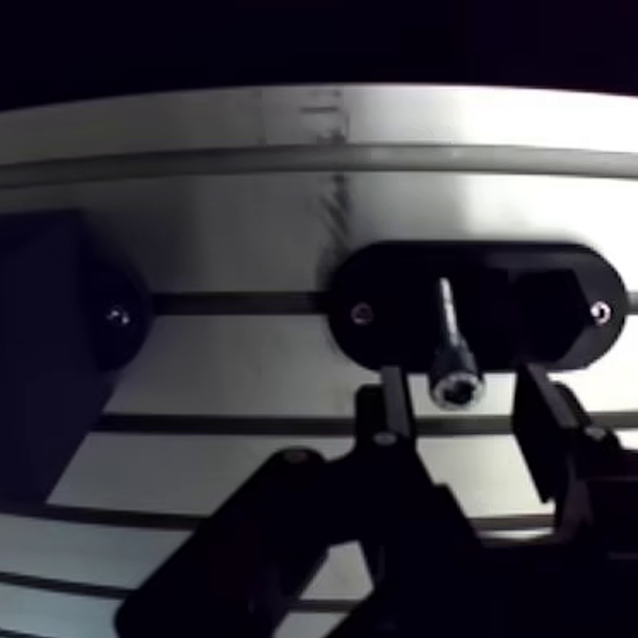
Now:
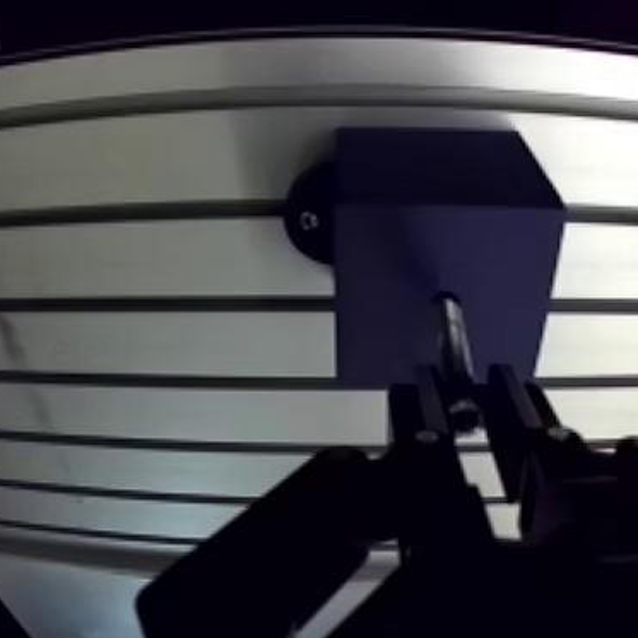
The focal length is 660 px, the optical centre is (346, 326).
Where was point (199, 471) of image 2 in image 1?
out of view
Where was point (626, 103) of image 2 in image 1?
[218, 154]
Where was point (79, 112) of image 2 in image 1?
out of view
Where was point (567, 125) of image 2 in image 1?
[136, 192]
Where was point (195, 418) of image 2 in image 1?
out of view
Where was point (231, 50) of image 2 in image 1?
out of view
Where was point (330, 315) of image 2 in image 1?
out of view
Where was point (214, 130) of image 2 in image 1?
out of view
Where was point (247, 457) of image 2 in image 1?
out of view
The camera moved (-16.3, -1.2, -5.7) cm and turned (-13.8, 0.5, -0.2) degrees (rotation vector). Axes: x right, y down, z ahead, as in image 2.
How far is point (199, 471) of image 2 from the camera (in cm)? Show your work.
Match in image 1: out of view, so can't triangulate
Depth by eye ≈ 38.3 cm
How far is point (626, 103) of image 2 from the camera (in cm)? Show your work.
Match in image 1: (218, 154)
Lens distortion: too large to triangulate
Depth by eye ≈ 24.8 cm
